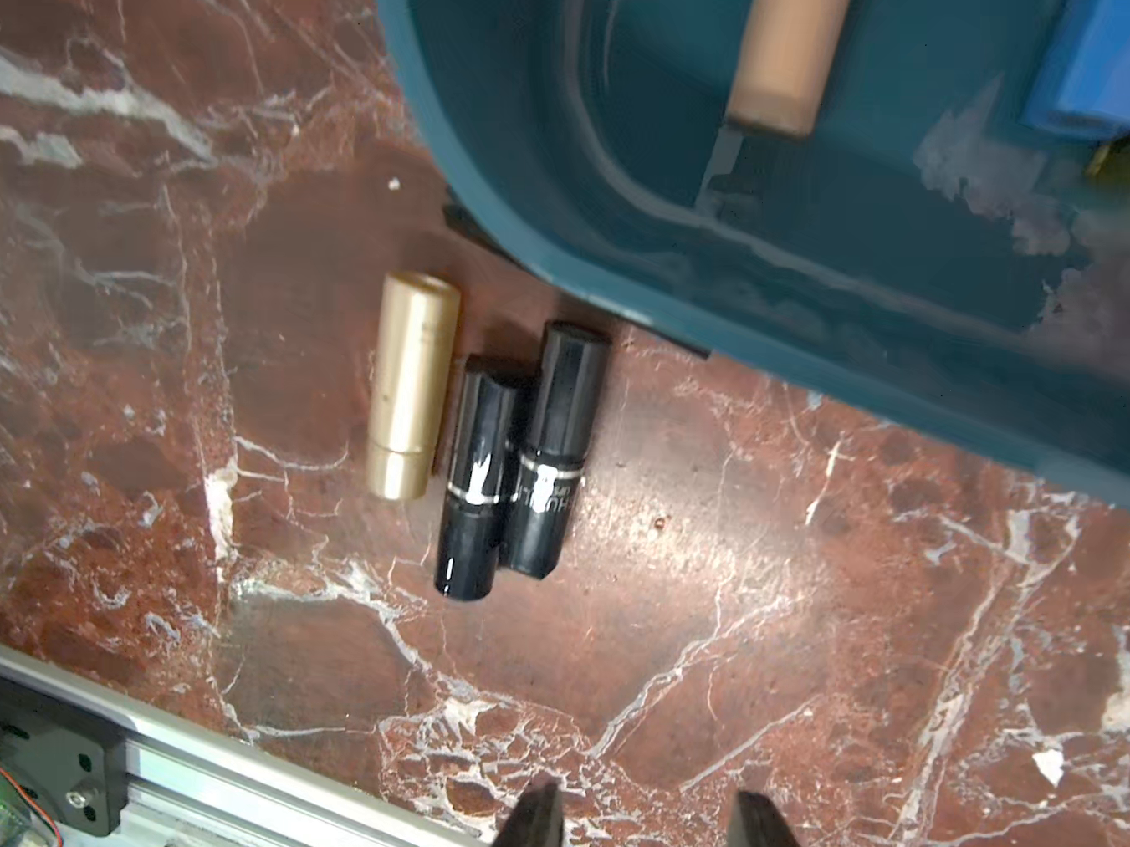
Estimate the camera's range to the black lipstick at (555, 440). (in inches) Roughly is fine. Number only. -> 7
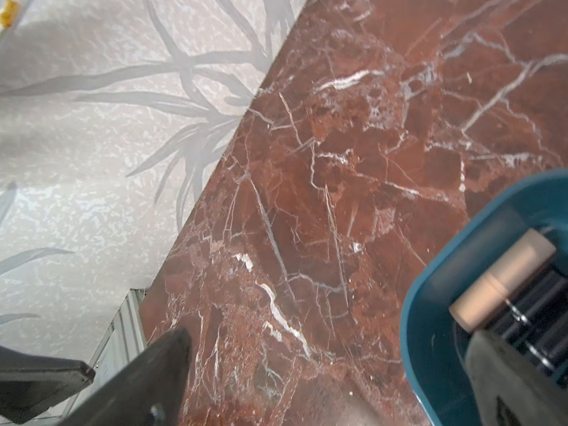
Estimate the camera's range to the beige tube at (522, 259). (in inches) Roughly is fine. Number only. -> 8
